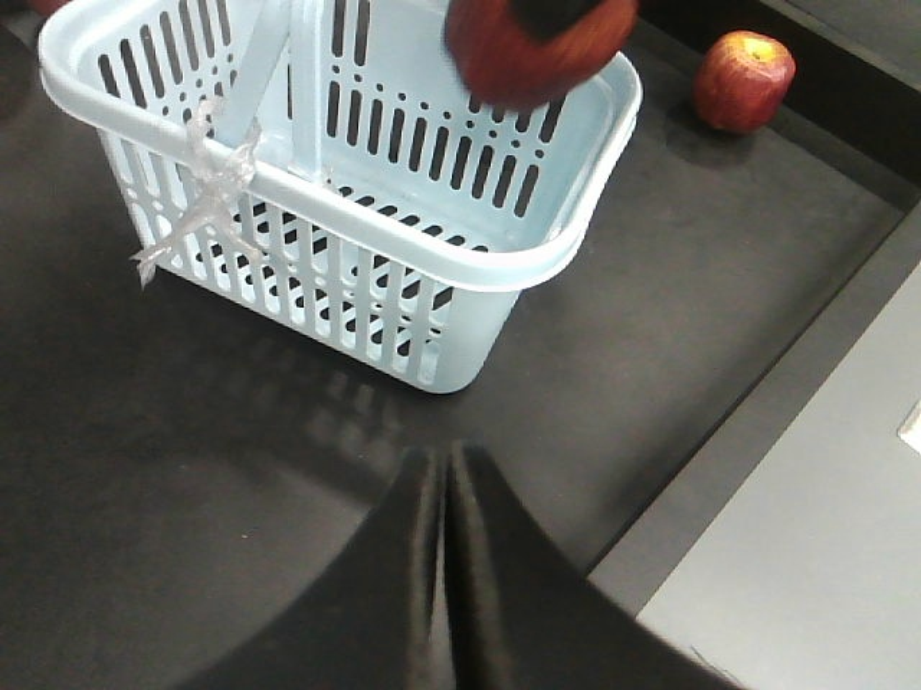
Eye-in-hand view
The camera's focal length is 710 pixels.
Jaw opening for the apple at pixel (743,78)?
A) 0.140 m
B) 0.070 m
B
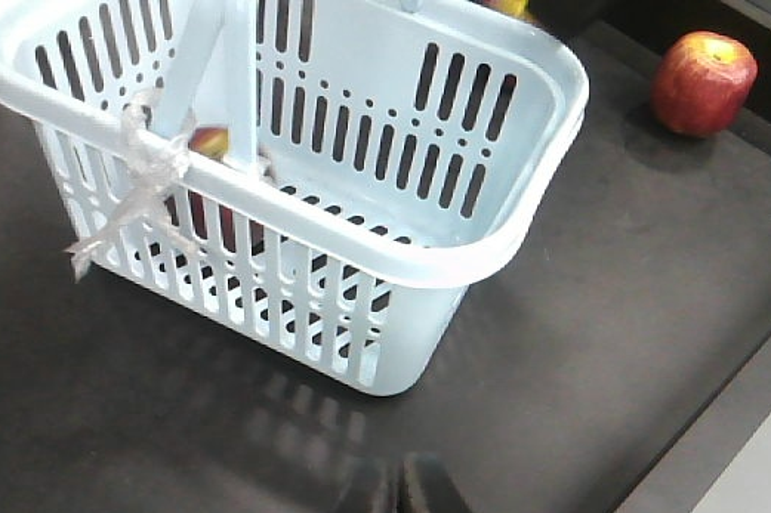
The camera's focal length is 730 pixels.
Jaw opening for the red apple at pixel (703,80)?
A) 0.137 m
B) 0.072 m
B
